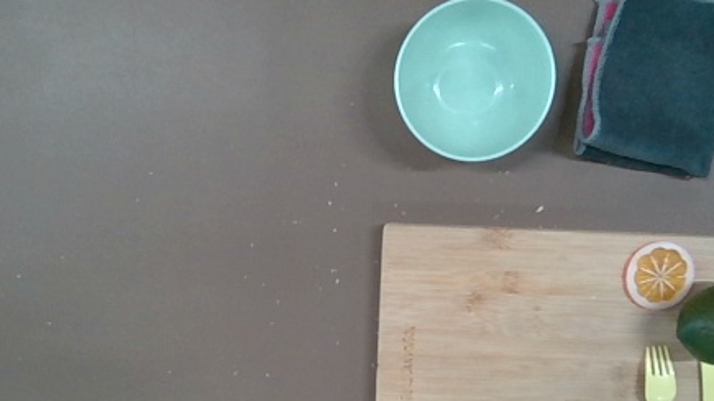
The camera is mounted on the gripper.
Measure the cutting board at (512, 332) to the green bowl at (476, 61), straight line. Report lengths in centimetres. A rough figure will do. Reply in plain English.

Straight-line distance, the cutting board at (512, 332) to the green bowl at (476, 61): 23 centimetres.

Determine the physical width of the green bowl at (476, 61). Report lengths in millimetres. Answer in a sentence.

To fit around the green bowl at (476, 61), the fingers should spread 119 millimetres.

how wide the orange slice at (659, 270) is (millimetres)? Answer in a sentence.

The orange slice at (659, 270) measures 57 millimetres across.

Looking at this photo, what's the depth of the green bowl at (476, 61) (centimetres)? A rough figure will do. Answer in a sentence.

Seen from the camera, the green bowl at (476, 61) lies at a depth of 51 centimetres.

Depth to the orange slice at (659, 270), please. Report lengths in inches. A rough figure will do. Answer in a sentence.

The orange slice at (659, 270) appears at a camera distance of 21 inches.

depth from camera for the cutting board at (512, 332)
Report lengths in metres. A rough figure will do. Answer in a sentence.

The cutting board at (512, 332) sits 0.55 metres from the camera.

